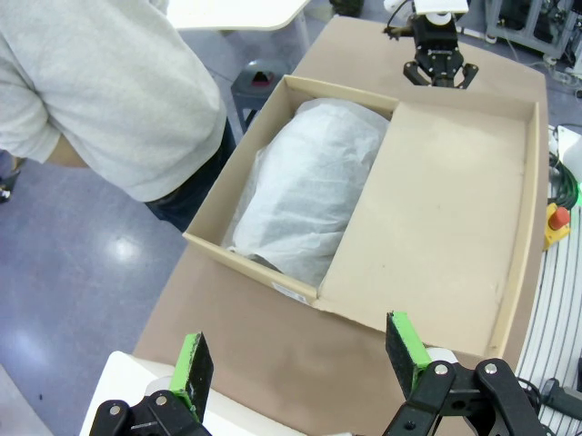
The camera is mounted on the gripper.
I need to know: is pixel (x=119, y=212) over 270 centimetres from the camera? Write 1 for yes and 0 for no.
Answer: 0
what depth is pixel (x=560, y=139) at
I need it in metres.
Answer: 0.626 metres, roughly.
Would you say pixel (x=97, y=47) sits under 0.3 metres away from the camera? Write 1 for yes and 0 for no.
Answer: 0
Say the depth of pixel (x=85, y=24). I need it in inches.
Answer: 15.3 inches.
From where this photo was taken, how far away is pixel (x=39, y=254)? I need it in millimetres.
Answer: Close to 1887 millimetres.
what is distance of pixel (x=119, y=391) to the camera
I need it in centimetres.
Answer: The depth is 35.4 centimetres.
